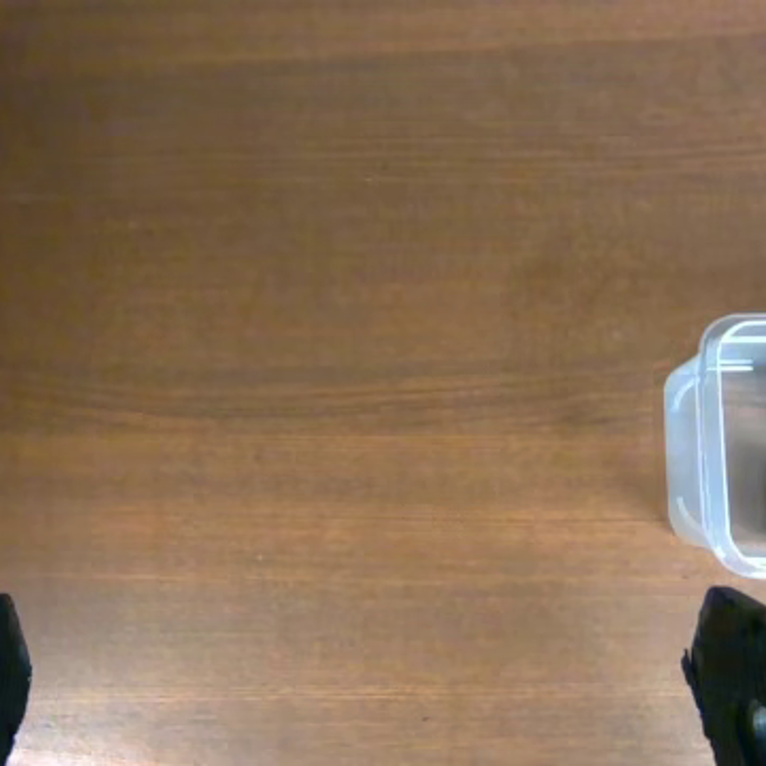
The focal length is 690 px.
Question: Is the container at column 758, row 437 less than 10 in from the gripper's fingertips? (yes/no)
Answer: no

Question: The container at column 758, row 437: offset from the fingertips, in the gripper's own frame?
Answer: 9.8 in to the right / 5.9 in down / 12.2 in forward

